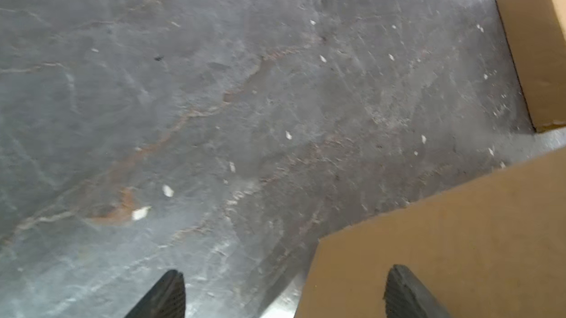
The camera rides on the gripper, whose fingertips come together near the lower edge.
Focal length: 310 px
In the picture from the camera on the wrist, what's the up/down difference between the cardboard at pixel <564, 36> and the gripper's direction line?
1.1 cm up
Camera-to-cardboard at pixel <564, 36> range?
33.2 cm
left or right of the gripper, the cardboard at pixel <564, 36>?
right
